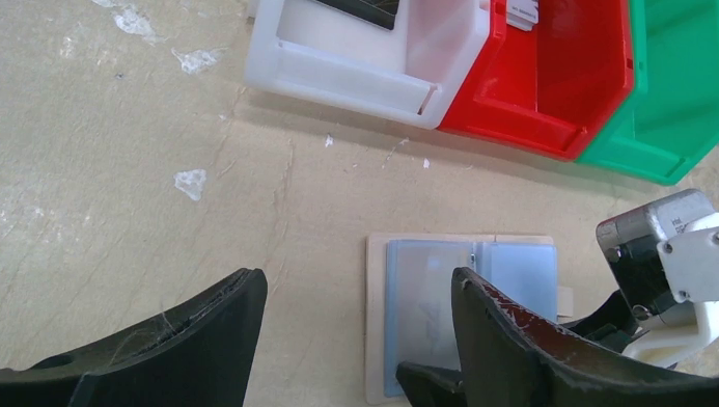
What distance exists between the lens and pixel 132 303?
22.6 cm

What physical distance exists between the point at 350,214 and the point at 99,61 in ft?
0.516

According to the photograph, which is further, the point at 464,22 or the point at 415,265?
the point at 415,265

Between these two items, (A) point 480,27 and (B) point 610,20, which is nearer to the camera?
(A) point 480,27

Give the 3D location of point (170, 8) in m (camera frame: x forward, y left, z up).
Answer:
(0.251, 0.105, 0.108)

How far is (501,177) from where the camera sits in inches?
13.05

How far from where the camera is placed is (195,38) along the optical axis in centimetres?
25.4

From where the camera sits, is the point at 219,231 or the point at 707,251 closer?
the point at 707,251

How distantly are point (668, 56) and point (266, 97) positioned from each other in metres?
0.353

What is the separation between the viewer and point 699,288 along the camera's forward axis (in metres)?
0.124

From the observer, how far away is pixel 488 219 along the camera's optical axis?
0.321 meters

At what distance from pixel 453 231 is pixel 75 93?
0.235m

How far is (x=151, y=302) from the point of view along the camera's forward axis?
9.02 inches

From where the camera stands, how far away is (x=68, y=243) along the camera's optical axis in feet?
0.716

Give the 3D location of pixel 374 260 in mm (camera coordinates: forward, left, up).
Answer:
(281, -10, -36)

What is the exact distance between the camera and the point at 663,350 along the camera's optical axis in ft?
0.465

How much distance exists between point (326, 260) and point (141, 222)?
102 mm

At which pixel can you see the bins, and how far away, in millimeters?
(545, 129), 297 millimeters
